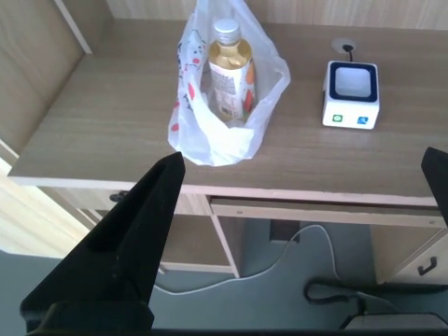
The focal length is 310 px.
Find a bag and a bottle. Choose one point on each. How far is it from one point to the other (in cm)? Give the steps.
Bag: pixel (214, 144), depth ~ 47.8 cm
Bottle: pixel (231, 54), depth ~ 47.6 cm
Gap across the image ~ 13.9 cm
Depth gap = 47.8 - 47.6 = 0.2 cm
Straight-line distance = sqrt(gap across the image**2 + depth gap**2) = sqrt(13.9**2 + 0.2**2) = 13.9 cm
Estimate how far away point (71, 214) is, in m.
0.742
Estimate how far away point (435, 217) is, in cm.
59.7
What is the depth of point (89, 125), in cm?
58.7
